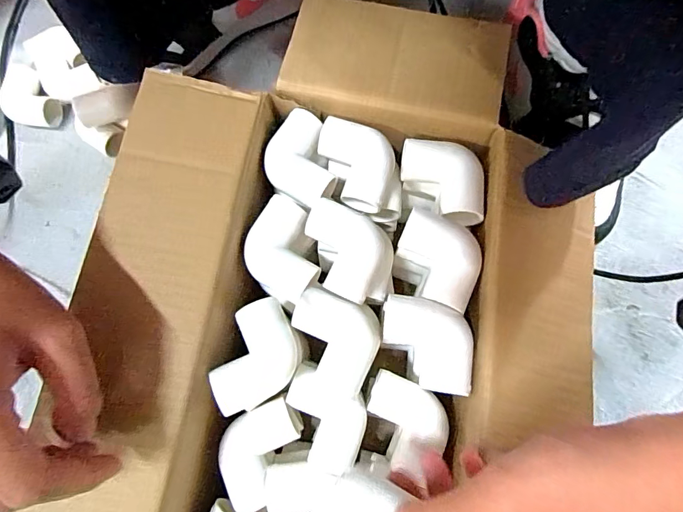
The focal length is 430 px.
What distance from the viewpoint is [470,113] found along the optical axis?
11.29 inches

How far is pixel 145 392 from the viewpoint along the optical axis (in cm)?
23.8

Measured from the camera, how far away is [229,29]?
1.405 feet

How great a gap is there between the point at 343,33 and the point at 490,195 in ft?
0.494

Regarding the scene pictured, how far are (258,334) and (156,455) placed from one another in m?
0.085

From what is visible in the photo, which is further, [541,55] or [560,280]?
[541,55]

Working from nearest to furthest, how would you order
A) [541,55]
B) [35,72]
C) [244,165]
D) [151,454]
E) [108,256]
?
[151,454], [108,256], [244,165], [541,55], [35,72]

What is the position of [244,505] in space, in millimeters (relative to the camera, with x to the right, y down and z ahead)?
(-61, 155, 267)

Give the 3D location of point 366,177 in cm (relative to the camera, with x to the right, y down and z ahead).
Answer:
(1.7, -5.4, 29.8)

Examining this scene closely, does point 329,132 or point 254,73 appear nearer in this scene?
point 329,132

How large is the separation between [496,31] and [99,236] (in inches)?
11.69

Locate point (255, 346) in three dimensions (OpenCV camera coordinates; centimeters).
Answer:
(-5.4, 5.6, 26.8)

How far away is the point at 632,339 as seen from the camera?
0.380m

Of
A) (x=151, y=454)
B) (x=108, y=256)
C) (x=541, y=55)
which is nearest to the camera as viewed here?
(x=151, y=454)

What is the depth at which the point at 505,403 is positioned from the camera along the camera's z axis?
242 millimetres

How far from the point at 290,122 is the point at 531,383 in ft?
0.752

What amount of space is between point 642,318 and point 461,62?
0.895 feet

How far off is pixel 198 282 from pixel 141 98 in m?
0.132

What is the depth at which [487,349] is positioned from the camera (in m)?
0.249

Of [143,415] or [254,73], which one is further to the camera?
[254,73]

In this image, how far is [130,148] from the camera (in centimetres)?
27.3

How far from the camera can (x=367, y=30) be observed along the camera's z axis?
0.996ft

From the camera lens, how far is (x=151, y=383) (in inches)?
9.46
